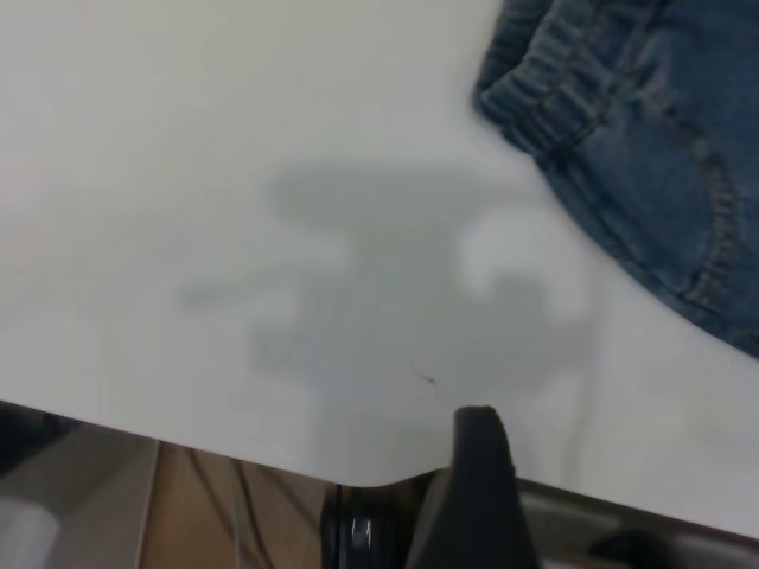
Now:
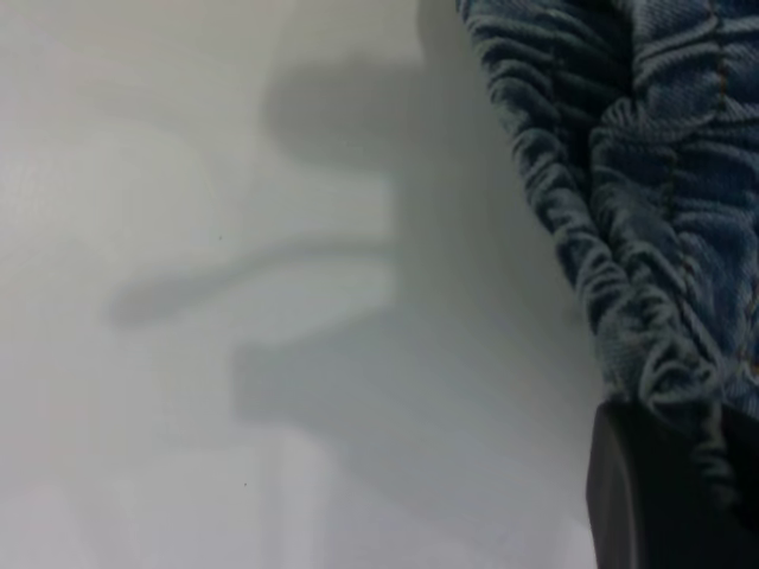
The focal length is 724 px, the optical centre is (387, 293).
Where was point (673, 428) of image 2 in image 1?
on the gripper
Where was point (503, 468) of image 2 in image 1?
[545, 194]
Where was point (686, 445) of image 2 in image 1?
on the gripper
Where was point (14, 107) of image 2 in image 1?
out of view
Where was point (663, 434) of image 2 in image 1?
on the gripper
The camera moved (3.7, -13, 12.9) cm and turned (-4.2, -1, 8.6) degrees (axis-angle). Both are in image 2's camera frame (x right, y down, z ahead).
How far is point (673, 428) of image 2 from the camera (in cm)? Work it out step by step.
Same point in image 1: it moves with the camera, so can't triangulate
Depth ≈ 11.6 cm
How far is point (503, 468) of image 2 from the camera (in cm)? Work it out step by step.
Same point in image 1: (545, 194)
Lens distortion: small
Without the rotation = (545, 194) rotated by (4.2, 1, -8.6) degrees = (540, 115)
Shift in y = 115 − 468 = -353 px
Pixels from centre = 115 − 293 = -178 px
Depth = (focal length × move down − pixels from centre × move ahead) ÷ shift = (724 × (-13) − (-178) × 12.9) ÷ (-353) = (-9412 − (-2296.2)) ÷ (-353) = -7115.8 ÷ (-353) = 20.2 cm
